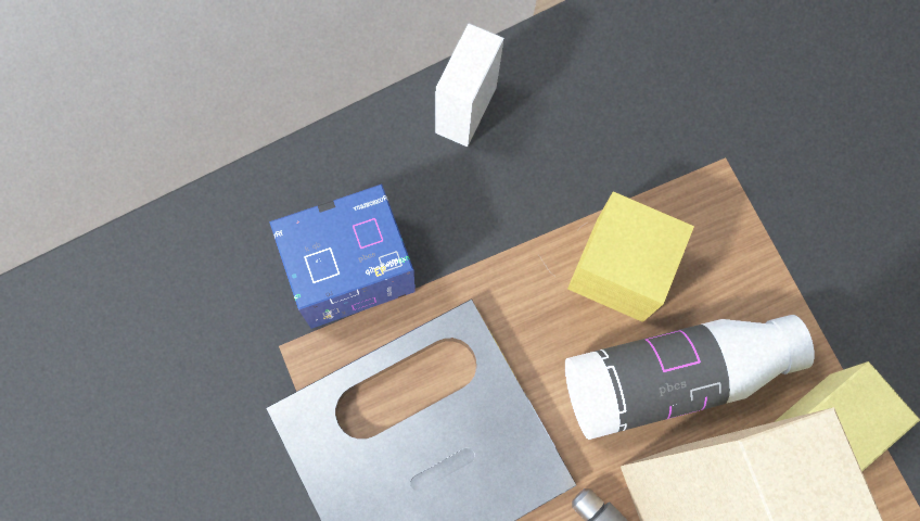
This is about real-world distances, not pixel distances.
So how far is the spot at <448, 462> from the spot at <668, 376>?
About 12.5 cm.
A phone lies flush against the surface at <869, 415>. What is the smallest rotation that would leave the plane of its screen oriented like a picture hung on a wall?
About 90°.
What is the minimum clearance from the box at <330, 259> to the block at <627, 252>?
About 8.7 cm.
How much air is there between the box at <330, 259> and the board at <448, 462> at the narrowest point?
About 2.0 cm.
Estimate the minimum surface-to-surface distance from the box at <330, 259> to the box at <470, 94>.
About 5.9 cm.
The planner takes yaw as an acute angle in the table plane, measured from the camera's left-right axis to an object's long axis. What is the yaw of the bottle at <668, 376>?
About 14°.
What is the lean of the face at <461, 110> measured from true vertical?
About 0°.
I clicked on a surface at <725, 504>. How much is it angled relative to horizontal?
About 90°.
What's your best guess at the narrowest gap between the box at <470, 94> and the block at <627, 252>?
About 8.8 cm.
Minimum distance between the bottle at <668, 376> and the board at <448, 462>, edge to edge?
About 1.7 cm.
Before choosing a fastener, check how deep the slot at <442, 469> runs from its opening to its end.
About 0.6 cm.
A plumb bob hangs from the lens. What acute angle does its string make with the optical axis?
About 16°.
